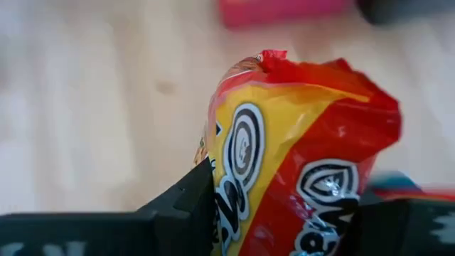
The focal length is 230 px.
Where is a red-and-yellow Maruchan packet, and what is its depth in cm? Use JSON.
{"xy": [303, 123], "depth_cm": 6.0}
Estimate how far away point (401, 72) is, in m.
0.291
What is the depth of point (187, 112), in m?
0.289
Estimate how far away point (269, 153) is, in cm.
6.4
